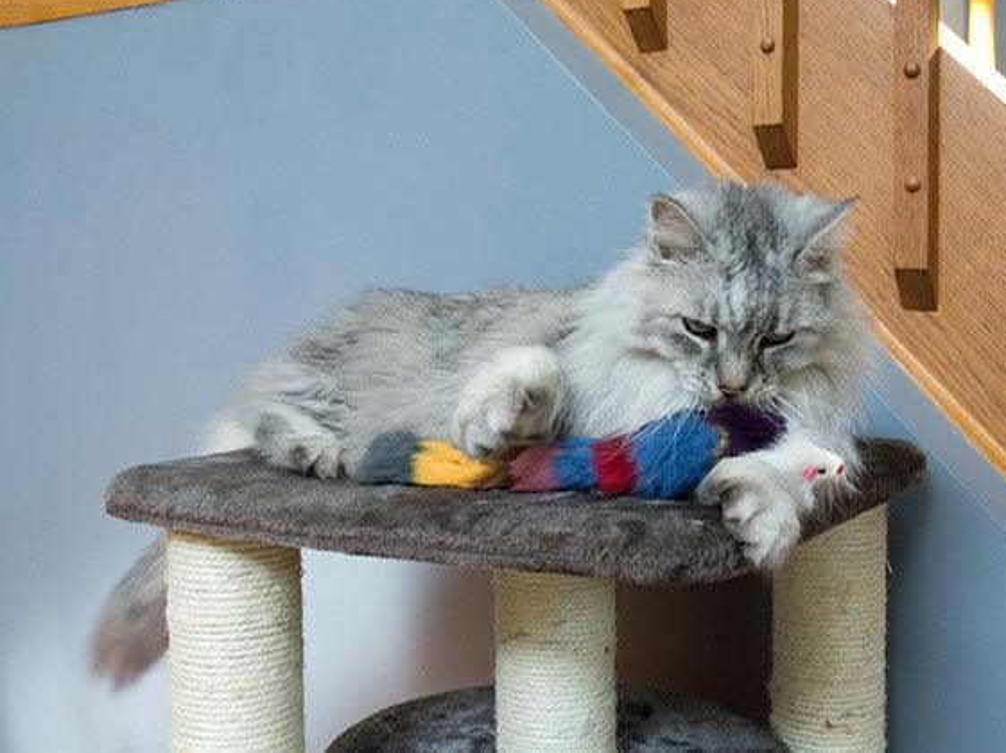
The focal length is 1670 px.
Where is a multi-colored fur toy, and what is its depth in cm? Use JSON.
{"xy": [583, 459], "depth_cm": 96.8}
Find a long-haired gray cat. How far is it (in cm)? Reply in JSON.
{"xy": [572, 372], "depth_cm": 101.4}
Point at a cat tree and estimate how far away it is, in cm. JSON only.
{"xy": [529, 590], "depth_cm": 97.8}
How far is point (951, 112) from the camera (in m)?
1.144
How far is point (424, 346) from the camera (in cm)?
109.6
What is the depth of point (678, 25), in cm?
124.3
